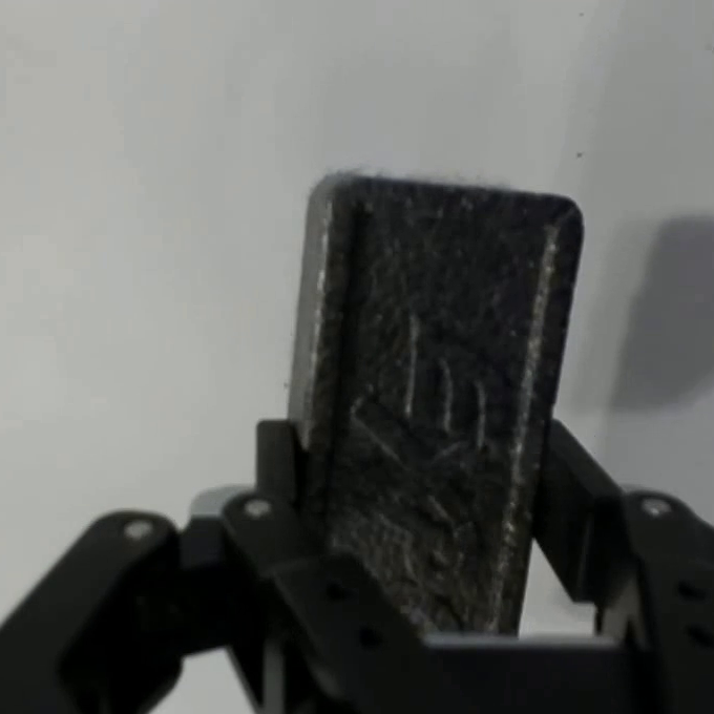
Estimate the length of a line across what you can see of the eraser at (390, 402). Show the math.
True size ≈ 5.1 cm
Edges: (291, 392), (548, 420)
Size in the image = sqrt((548 - 291)^2 + (420 - 392)^2) = 259 px
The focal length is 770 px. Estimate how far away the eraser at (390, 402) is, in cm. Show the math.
Distance from the camera = focal length * true size / size in the image = 770 * 5.1 / 259 = 15.2 cm
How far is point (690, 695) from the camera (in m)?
0.08
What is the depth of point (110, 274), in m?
0.23
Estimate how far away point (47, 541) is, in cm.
23.7
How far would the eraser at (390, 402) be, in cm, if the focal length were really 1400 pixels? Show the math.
Distance from the camera = focal length * true size / size in the image = 1400 * 5.1 / 259 = 27.6 cm
